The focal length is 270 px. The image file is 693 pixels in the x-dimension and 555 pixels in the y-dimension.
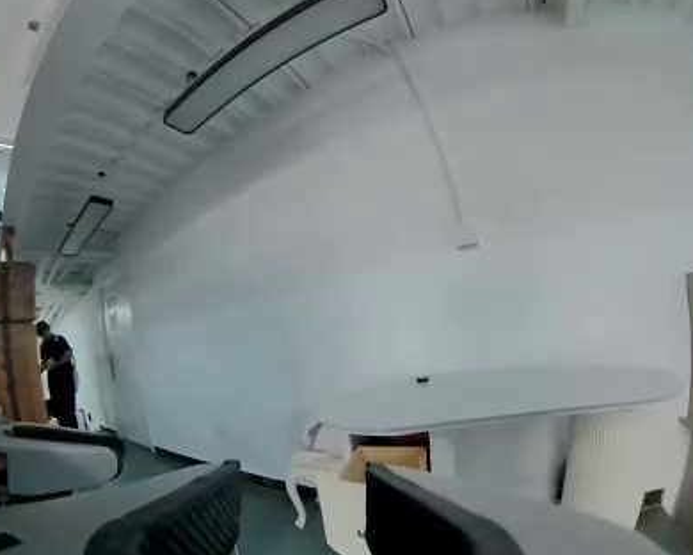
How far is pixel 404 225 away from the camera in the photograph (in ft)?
4.300

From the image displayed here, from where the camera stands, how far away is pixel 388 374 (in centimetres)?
122.5

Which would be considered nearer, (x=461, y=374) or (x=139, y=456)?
(x=461, y=374)

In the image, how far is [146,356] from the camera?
82.86 inches

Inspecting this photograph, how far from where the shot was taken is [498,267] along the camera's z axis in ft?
3.682

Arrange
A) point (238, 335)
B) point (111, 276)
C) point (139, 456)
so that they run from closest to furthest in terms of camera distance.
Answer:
point (238, 335) < point (139, 456) < point (111, 276)

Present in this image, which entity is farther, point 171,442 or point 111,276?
point 111,276

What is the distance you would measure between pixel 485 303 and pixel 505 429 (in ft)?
1.792

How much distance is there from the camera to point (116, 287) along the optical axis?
8.396ft

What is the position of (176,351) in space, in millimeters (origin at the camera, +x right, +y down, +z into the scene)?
(-1415, 586, 1891)

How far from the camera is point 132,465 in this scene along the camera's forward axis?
1.661m

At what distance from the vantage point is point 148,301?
2.163 meters

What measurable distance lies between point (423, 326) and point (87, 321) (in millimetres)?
4749

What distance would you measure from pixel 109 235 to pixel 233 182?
227.4 centimetres

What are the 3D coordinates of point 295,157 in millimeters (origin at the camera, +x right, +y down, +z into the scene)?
(-293, -756, 1629)

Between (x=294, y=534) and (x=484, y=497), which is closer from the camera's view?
(x=484, y=497)

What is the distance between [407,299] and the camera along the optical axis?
4.101 feet

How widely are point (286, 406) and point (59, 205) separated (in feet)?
9.440

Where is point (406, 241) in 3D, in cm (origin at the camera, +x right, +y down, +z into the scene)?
(28.1, -17.4, 129.8)

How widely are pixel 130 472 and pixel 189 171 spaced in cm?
287.8

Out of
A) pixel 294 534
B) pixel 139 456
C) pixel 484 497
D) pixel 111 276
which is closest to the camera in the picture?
pixel 484 497

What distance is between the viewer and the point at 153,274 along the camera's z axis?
216.0cm

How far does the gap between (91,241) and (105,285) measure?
63.7cm
